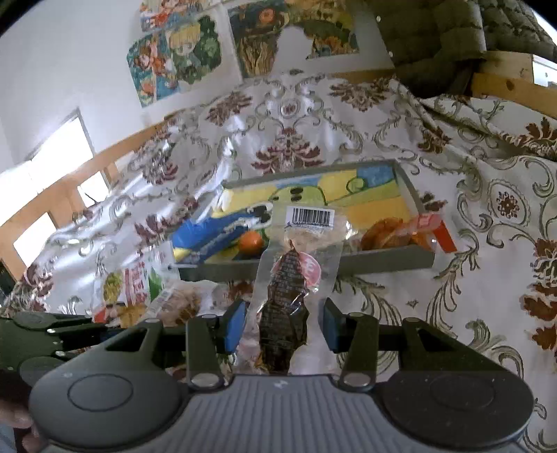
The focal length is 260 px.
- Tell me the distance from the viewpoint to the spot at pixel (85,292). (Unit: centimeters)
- Roughly 29.7 cm
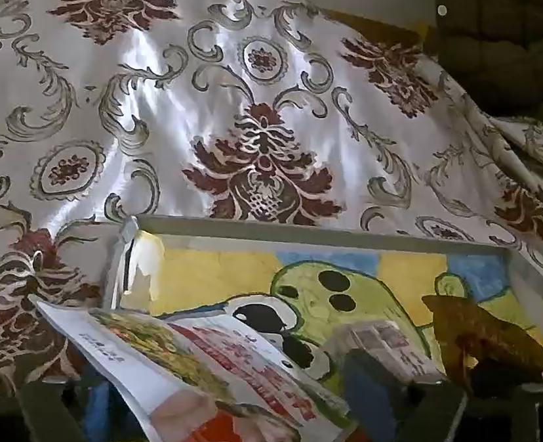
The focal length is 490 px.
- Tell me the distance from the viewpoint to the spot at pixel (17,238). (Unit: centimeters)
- Roughly 31.0 cm
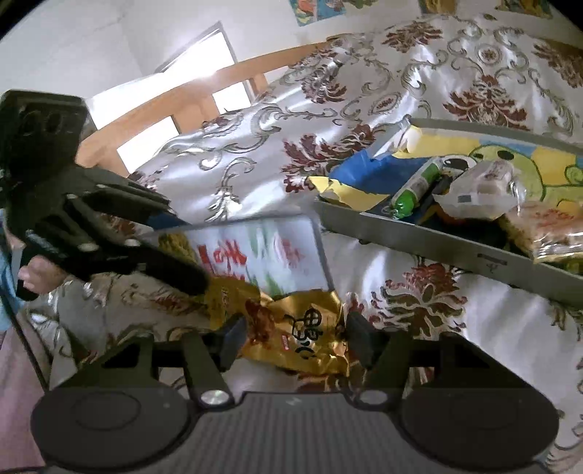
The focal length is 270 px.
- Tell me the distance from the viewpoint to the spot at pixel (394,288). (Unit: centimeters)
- Roughly 19.4 cm
